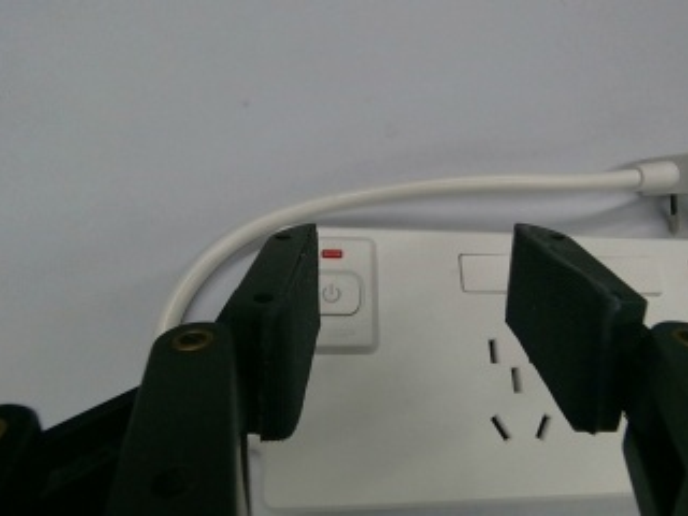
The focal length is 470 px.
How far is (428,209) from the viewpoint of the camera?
0.629 feet

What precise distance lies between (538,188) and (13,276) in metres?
0.19

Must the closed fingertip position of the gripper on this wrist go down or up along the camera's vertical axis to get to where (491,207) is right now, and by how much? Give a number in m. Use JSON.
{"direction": "up", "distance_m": 0.024}

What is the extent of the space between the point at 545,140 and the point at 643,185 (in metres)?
0.05

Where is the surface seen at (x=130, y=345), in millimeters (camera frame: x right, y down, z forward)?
(-72, 30, 165)

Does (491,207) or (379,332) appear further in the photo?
(491,207)

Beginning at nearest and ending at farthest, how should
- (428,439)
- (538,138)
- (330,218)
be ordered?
(428,439)
(330,218)
(538,138)

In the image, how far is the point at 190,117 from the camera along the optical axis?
0.658 feet

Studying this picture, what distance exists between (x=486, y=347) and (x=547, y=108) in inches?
5.23

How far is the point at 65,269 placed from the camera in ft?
0.57

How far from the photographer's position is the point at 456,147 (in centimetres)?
20.4

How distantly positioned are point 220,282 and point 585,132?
7.01 inches

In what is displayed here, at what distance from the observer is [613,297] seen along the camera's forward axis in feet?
0.24

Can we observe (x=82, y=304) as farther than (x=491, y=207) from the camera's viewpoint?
No

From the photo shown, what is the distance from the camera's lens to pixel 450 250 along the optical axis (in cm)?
15.8

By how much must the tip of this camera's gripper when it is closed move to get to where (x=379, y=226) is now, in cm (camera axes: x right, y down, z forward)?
(-0.5, -1.5, 7.8)

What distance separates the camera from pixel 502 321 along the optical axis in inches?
5.87

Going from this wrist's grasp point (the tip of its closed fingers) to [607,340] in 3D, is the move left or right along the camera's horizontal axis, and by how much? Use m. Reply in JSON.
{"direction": "right", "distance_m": 0.024}

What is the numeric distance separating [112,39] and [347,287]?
0.525 feet

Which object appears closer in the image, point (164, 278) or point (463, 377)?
point (463, 377)

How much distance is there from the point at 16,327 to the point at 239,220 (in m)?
0.08

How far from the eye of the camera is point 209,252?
0.17 metres

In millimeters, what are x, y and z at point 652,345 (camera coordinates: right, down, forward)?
(48, 14, 69)

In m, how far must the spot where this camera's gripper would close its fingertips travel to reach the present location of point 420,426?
0.05

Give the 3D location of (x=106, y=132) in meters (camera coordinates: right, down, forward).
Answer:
(-0.095, -0.051, 0.195)

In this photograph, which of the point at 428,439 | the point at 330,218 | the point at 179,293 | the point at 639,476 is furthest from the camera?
the point at 330,218

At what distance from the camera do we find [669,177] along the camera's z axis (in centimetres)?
17.6
